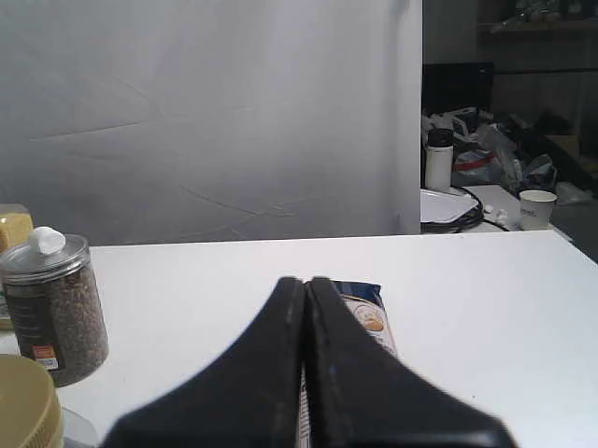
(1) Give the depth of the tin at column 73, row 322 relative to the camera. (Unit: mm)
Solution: Approximately 418mm.
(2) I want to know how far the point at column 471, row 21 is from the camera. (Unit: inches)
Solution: Approximately 120.2in.
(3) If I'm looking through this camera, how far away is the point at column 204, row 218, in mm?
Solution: Approximately 964mm.
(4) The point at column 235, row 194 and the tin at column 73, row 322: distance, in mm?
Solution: Approximately 548mm.
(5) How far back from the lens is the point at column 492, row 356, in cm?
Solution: Approximately 44.5cm.
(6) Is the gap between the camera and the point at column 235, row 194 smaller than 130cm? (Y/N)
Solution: Y.
